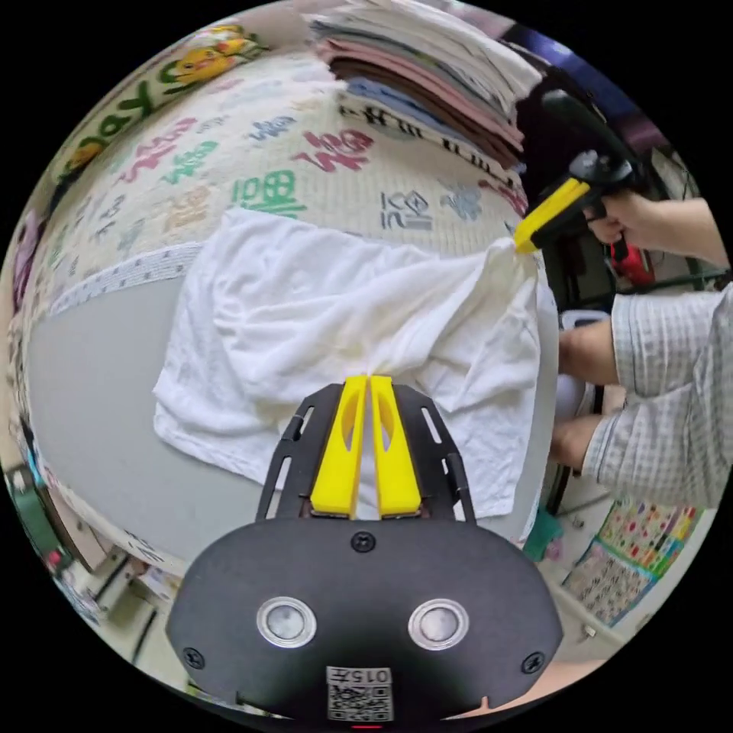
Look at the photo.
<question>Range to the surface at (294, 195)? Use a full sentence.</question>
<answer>From the lens, the surface at (294, 195) is about 24.2 centimetres away.</answer>
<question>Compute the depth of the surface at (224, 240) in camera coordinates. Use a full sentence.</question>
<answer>From the viewpoint of this photo, the surface at (224, 240) is 22.4 centimetres away.</answer>
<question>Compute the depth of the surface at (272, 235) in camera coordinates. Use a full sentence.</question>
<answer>Seen from the camera, the surface at (272, 235) lies at a depth of 23.7 centimetres.</answer>
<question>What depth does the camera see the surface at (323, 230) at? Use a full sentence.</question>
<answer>The camera is separated from the surface at (323, 230) by 24.9 centimetres.</answer>
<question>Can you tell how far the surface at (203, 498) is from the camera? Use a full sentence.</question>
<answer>The camera sees the surface at (203, 498) at a depth of 22.6 centimetres.</answer>
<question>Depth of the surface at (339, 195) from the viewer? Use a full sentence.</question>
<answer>Relative to the camera, the surface at (339, 195) sits at a depth of 25.6 centimetres.</answer>
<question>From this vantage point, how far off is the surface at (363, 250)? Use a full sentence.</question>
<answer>The z-distance from the camera to the surface at (363, 250) is 25.8 centimetres.</answer>
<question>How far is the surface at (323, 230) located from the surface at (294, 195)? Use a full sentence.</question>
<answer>The direct distance between the surface at (323, 230) and the surface at (294, 195) works out to 8.9 centimetres.</answer>
